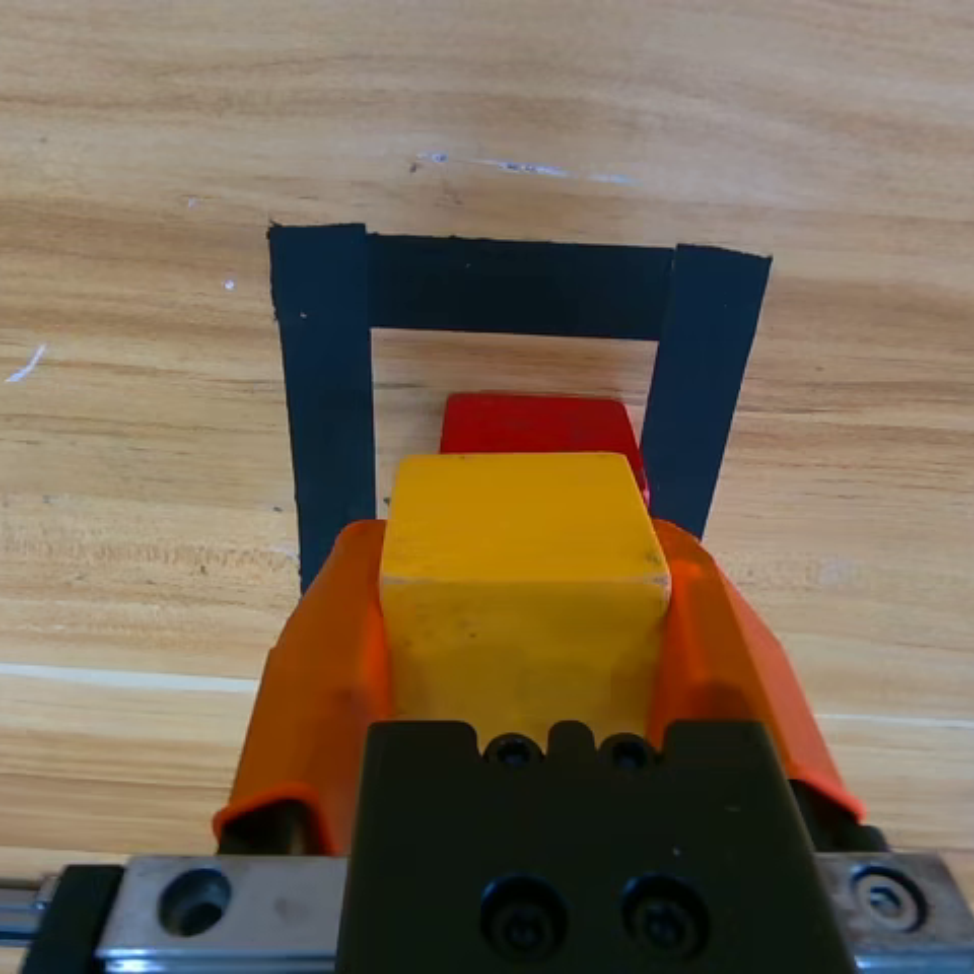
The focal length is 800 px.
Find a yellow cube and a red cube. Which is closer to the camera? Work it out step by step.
Yellow cube: pixel (522, 575), depth ≈ 11.6 cm
Red cube: pixel (538, 425), depth ≈ 17.0 cm
Depths: 11.6 < 17.0
Closer to the camera: yellow cube
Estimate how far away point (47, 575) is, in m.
0.212
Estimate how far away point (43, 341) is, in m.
0.176
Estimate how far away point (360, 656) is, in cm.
10.7
